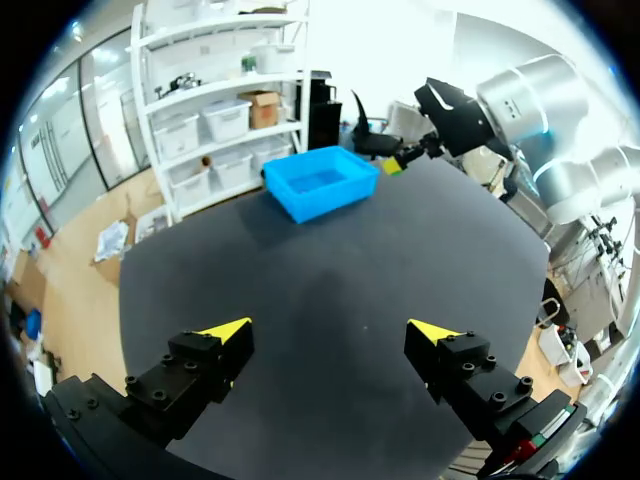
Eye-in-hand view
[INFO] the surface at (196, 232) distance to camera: 0.39 m
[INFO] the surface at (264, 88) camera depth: 1.40 m
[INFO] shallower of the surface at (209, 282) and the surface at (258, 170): The surface at (209, 282)
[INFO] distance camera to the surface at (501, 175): 1.39 m
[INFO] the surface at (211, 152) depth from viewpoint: 1.28 m
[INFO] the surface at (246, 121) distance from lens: 1.13 m
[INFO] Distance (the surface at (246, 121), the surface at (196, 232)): 1.10 m
